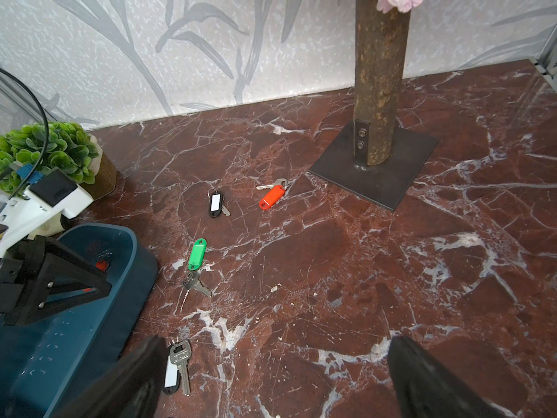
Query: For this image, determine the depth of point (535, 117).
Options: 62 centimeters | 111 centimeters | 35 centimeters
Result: 35 centimeters
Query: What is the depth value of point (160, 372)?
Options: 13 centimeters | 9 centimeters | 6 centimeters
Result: 9 centimeters
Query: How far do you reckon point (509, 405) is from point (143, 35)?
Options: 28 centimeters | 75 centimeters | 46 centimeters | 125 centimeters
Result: 75 centimeters
